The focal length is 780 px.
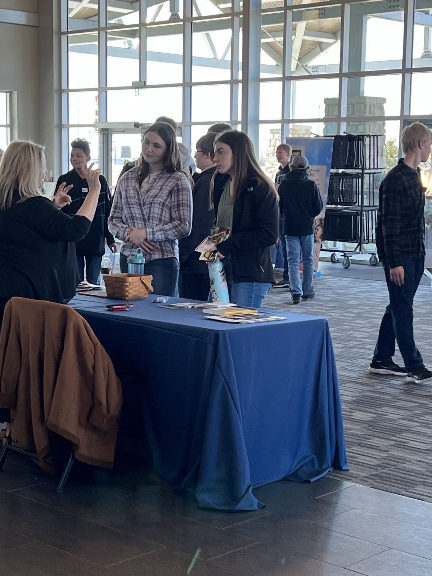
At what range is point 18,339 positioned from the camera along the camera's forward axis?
3359 mm

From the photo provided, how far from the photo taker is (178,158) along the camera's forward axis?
177 inches

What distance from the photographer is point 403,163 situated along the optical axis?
16.5 feet

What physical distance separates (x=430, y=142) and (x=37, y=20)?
44.6ft

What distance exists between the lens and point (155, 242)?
14.7 ft

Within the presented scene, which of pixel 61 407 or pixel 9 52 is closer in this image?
pixel 61 407

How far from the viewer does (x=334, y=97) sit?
1303 centimetres

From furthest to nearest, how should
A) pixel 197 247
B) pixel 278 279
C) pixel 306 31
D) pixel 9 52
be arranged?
pixel 9 52, pixel 306 31, pixel 278 279, pixel 197 247

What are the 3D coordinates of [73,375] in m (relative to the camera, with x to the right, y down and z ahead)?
(-0.58, 0.35, 3.16)

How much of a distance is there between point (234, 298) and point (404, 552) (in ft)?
5.86

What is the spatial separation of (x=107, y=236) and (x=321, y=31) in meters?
8.23

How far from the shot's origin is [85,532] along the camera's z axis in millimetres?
2832

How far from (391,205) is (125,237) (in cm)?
172

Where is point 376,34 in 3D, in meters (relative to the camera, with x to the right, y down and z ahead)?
(2.58, -4.07, 12.51)

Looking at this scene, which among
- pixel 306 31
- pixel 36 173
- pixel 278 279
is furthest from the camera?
pixel 306 31

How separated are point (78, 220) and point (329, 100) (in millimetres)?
10201

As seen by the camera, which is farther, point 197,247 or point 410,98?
point 410,98

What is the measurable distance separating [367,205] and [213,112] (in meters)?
3.82

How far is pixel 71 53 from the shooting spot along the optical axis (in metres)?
16.7

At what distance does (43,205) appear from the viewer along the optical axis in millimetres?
3584

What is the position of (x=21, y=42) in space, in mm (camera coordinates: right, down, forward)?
(-4085, -5161, 16391)

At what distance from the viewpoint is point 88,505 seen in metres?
3.09
